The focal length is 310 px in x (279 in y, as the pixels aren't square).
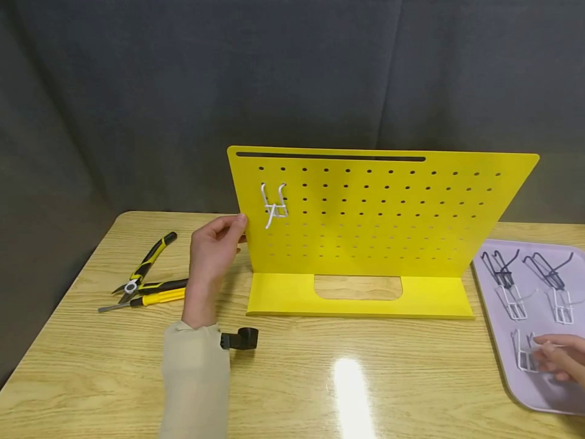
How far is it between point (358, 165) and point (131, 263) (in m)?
0.440

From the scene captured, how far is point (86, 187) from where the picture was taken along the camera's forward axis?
0.521 metres

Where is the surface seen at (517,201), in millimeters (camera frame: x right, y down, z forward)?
(432, -39, 554)

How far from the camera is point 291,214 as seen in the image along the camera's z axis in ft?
1.378

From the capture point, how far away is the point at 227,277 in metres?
0.529

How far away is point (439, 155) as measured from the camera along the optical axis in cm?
33.9

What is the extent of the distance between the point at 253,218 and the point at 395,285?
0.268 metres

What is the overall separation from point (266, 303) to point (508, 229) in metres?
0.499

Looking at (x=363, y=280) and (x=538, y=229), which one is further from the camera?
(x=538, y=229)

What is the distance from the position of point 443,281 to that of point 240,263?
354 millimetres

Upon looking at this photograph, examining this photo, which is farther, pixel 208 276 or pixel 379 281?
pixel 379 281

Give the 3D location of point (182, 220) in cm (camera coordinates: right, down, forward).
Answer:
(-21.9, 0.3, 63.7)

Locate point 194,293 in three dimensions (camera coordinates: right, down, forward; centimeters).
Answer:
(-11.3, 9.6, 36.7)

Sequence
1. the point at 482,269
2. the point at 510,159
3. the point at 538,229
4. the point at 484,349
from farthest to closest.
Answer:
the point at 538,229 → the point at 482,269 → the point at 484,349 → the point at 510,159

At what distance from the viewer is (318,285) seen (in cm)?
50.8

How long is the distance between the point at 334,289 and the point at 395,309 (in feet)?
0.336

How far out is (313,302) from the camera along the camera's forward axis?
48.4cm

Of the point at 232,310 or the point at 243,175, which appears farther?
the point at 232,310

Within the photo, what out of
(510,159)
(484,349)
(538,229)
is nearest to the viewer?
(510,159)

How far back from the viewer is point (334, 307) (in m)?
0.479

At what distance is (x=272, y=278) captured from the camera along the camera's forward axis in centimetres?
52.0

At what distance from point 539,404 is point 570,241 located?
35.7cm

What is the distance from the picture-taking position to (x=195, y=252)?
0.392 metres
